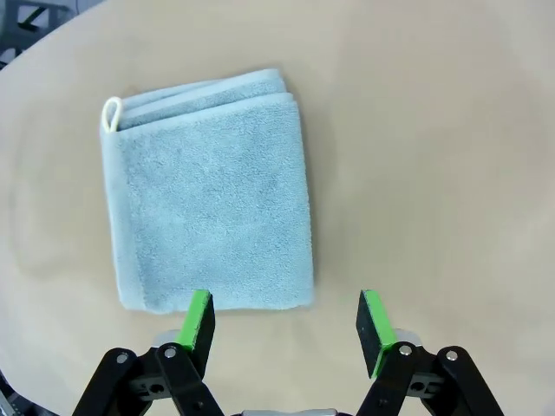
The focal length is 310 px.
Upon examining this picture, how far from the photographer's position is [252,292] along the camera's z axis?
0.27 meters

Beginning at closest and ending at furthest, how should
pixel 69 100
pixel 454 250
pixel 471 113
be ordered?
pixel 471 113
pixel 454 250
pixel 69 100

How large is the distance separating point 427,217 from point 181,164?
203 mm

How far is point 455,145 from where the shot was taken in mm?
210

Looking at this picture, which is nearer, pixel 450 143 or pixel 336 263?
pixel 450 143

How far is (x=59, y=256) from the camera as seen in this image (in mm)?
307

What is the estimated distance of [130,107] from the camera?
24.8cm

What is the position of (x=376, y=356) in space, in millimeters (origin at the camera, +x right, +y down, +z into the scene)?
(34, 50, 98)

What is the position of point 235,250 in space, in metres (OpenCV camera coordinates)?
(-0.036, 0.030, 0.259)

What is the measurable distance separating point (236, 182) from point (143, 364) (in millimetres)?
172

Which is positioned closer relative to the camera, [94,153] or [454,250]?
[454,250]

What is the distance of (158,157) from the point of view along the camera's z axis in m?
0.25

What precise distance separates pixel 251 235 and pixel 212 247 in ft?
0.12

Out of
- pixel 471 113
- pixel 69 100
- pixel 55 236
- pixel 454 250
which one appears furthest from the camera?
pixel 55 236

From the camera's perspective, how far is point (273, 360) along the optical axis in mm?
284

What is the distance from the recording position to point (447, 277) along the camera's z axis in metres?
0.23

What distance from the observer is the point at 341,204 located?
23.7 centimetres

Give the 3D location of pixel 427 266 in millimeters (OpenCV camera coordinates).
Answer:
(122, 43, 236)

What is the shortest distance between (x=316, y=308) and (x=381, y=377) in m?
0.18

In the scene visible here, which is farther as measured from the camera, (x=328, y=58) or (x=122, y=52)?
(x=122, y=52)

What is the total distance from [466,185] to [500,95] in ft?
0.27

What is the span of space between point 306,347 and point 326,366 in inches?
1.16

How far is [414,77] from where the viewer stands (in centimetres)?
20.4
